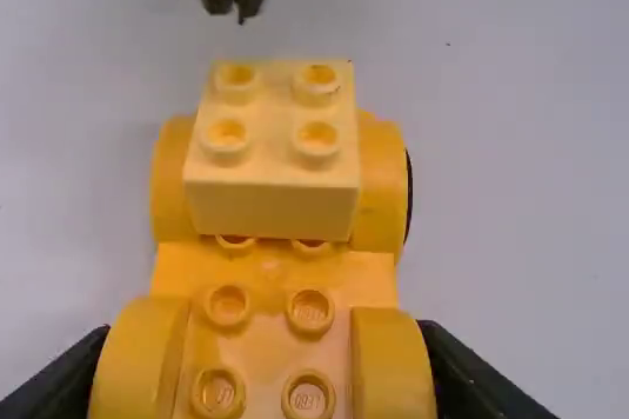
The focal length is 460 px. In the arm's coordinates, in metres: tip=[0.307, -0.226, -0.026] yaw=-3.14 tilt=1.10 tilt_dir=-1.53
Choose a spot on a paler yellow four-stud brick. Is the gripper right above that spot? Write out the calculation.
Paler yellow four-stud brick: at (273, 172)
Going straight down, the gripper lands at: (265, 348)
Gap right in the image ≈ 0.004 m
Gap up in the image ≈ 0.023 m
Image right, in the arm's axes = (cos(yaw), sin(yaw)) = (cos(-3.14), sin(-3.14)) = (-1.000, -0.002)
Image up, in the arm's axes = (-sin(yaw), cos(yaw)) = (0.002, -1.000)
Move = gap right × image right + gap up × image up = 0.004 × (-1.000, -0.002) + 0.023 × (0.002, -1.000) = (-0.004, -0.023) m
Goal = tip + move = (0.307, -0.226) + (-0.004, -0.023) = (0.303, -0.249) m
Distance to move = √((-0.004)² + (-0.023)²) = 0.023 m
Lined up (within 0.02 m)? 0.023 ≥ 0.02, so no
